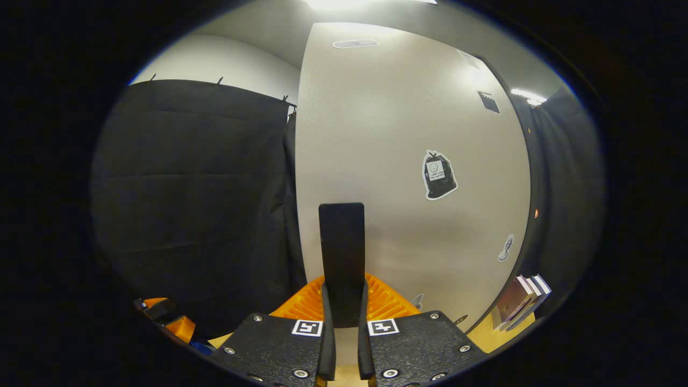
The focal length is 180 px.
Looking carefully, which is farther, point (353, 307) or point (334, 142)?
point (334, 142)

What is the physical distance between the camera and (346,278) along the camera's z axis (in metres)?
0.13

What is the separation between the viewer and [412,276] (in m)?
0.16

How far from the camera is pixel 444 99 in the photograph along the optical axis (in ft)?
0.47

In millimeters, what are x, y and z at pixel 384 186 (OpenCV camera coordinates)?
(39, -12, 165)

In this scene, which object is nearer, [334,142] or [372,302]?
[372,302]

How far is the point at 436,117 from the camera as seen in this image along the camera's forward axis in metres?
0.15

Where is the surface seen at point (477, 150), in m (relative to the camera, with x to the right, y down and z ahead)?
(0.147, -0.059, 0.141)

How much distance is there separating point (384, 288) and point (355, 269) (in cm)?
3.1

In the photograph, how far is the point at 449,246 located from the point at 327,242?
0.13 metres

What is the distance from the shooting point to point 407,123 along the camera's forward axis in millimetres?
158

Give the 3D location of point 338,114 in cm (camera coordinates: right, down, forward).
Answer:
(-0.7, -10.5, 17.1)

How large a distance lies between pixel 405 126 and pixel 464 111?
0.09 metres

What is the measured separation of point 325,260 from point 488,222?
17.8 cm

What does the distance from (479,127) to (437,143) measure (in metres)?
0.07

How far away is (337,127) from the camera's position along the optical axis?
172mm

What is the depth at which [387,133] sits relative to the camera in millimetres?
163

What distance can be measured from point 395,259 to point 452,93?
0.23 metres

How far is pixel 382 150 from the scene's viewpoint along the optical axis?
16.5 centimetres

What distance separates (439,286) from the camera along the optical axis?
6.17 inches

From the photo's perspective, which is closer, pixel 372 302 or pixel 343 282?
pixel 372 302

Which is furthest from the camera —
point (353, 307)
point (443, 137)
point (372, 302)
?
point (443, 137)

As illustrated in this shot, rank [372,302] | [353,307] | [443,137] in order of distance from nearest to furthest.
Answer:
1. [372,302]
2. [353,307]
3. [443,137]
